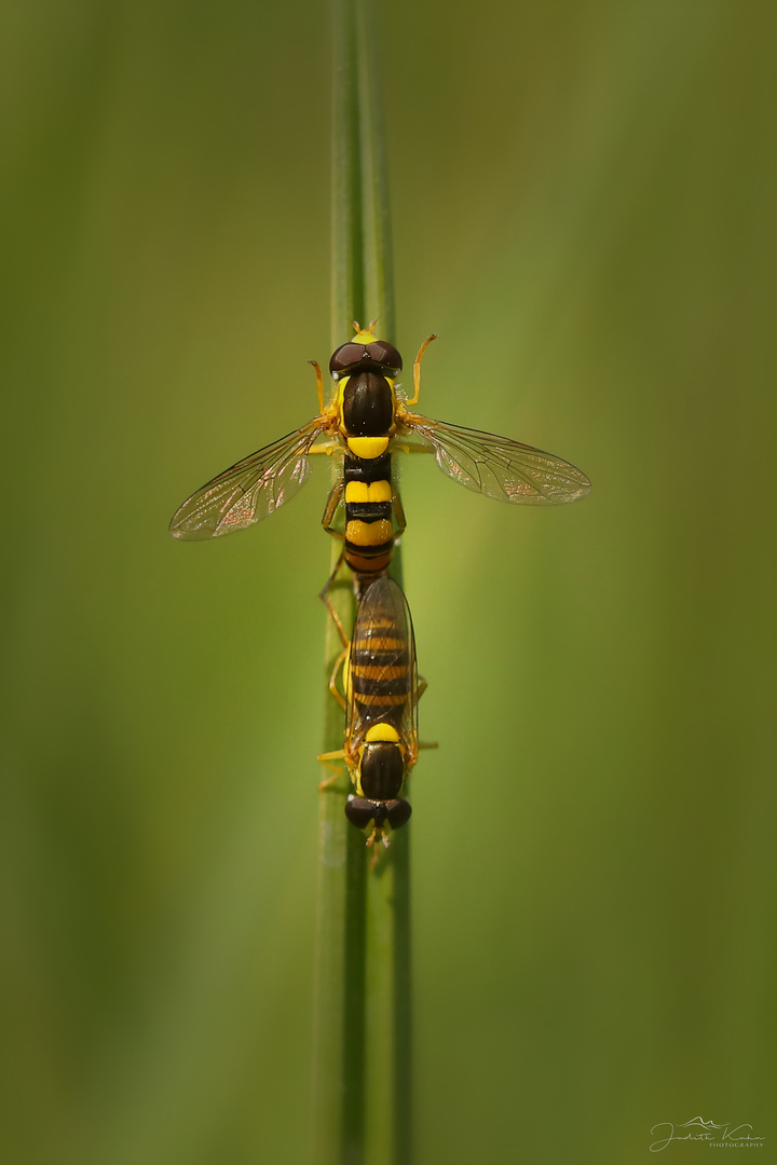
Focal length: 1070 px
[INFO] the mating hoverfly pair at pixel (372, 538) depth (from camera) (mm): 39
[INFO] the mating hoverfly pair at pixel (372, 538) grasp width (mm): 15
